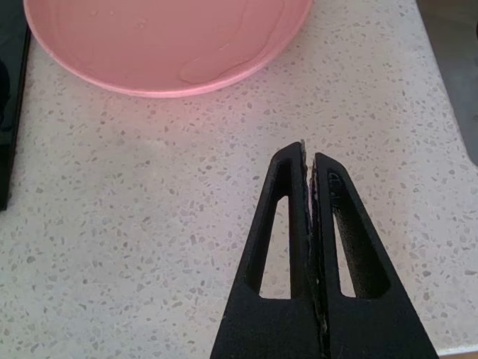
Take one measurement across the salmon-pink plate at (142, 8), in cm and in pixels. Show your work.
Actual span ~ 19.6 cm
Edge pixels: (24, 8), (310, 8)
Span in the image = 310 - 24 = 286 px
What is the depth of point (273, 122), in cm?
31.2
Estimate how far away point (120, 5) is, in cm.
34.8
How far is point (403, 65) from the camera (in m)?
0.34
